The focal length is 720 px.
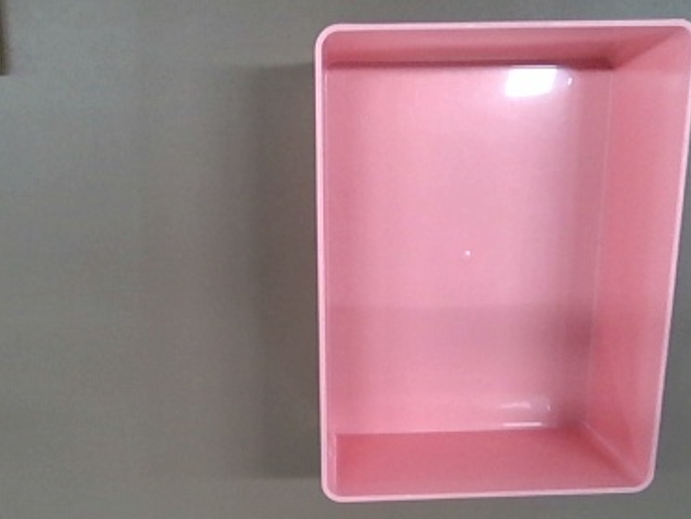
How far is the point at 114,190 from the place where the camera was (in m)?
0.555

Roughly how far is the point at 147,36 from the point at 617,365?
43.7cm

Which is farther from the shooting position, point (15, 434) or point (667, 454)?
point (667, 454)

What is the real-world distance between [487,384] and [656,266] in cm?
16.4

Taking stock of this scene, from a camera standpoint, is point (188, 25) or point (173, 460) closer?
point (188, 25)

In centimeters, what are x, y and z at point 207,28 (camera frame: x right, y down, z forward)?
(-10.3, -17.0, 54.4)

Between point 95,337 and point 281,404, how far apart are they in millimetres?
162

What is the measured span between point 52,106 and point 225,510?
0.358m

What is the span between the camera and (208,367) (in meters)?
0.582

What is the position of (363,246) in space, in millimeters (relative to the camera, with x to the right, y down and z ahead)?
(13, -9, 576)

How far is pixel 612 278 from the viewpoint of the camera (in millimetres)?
575

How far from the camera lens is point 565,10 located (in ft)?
1.847

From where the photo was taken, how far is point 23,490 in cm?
58.4

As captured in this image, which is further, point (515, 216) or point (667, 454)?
point (667, 454)

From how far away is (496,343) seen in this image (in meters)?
0.597

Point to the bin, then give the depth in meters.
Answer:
[643,248], 0.530 meters

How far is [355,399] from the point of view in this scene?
0.595 m

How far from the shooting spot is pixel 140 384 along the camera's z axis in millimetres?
580
